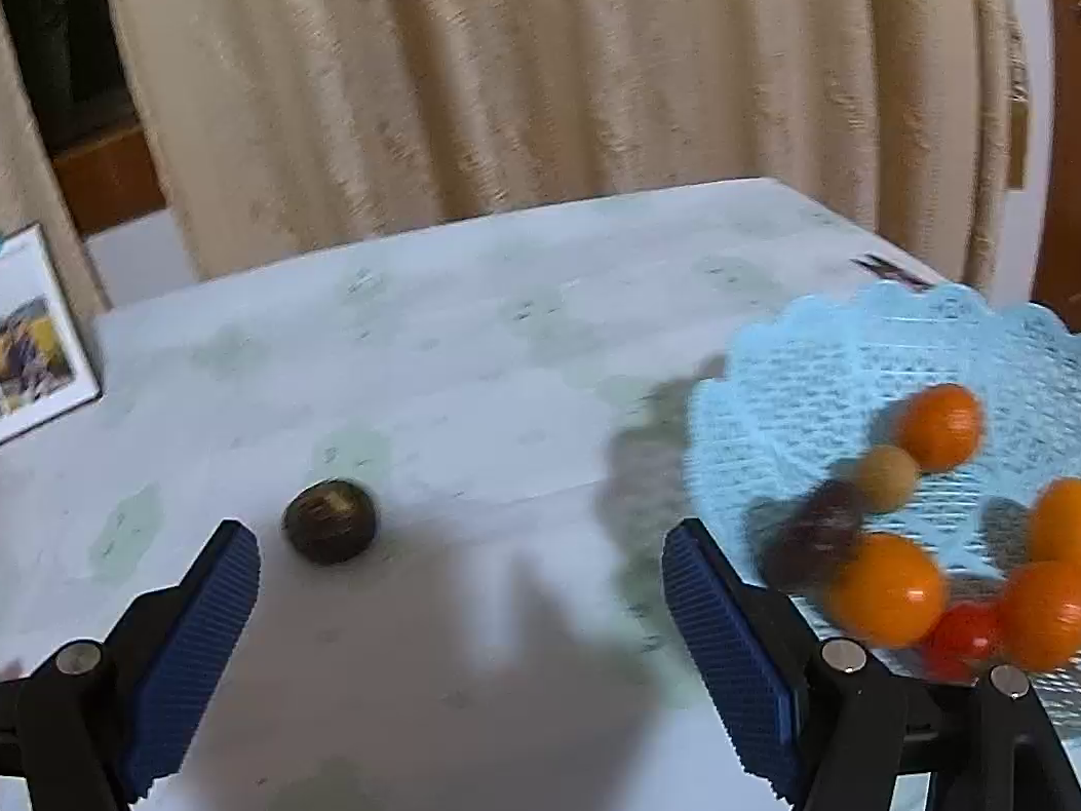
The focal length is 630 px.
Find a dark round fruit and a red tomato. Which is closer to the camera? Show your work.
Dark round fruit: at (327, 524), depth ≈ 24.4 cm
Red tomato: at (961, 644), depth ≈ 12.6 cm
Compare the depths: 12.6 < 24.4
Answer: red tomato
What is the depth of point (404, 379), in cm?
35.9
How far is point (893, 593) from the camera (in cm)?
14.1
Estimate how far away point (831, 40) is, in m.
0.63
